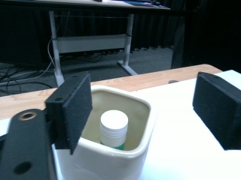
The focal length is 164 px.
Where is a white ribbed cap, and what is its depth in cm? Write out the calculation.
Pixel: (113, 125)
Edge pixels: (100, 126), (127, 131)
Apparent size = √((127 - 100)² + (131 - 126)²) = 27 px
Physical size ≈ 2.5 cm
Depth = focal length · physical size / apparent size = 164 · 2.5 / 27 = 15.2 cm
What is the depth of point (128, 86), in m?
0.435
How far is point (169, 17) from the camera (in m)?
2.388
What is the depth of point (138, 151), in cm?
12.1
